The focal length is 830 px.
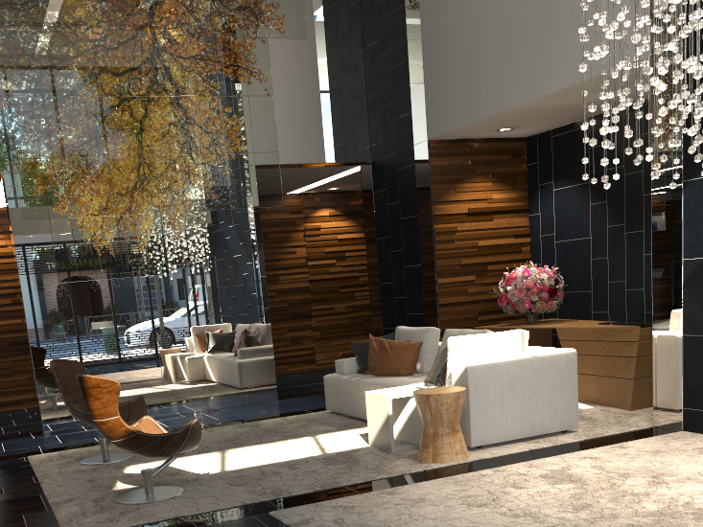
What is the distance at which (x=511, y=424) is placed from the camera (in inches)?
251

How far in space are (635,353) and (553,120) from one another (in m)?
2.81

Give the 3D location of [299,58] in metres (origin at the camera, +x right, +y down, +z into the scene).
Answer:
(-0.62, -2.34, 10.51)

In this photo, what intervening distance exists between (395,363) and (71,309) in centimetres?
374

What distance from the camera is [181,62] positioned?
894 cm

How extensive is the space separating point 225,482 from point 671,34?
12.7ft

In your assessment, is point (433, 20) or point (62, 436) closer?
point (62, 436)

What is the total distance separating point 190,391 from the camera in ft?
31.7

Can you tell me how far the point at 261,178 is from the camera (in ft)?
30.3

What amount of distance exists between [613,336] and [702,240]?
1.71 metres

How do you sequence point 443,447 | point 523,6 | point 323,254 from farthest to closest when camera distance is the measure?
1. point 323,254
2. point 523,6
3. point 443,447

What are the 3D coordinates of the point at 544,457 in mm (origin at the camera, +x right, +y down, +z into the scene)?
(1394, 1381, 5876)

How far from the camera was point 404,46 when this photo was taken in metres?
9.98

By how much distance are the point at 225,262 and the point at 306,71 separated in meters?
2.45

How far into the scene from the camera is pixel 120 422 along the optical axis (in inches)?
209

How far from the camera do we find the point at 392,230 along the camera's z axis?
411 inches

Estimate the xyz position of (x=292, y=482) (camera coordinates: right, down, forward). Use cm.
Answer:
(-41, 152, 566)

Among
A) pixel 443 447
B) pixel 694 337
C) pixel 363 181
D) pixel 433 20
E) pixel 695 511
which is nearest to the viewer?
pixel 695 511

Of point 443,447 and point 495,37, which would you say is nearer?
point 443,447

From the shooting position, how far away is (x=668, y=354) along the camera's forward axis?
257 inches

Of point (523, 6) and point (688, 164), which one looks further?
point (523, 6)

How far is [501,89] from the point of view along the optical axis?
8.39m

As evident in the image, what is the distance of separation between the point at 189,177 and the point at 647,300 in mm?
4792
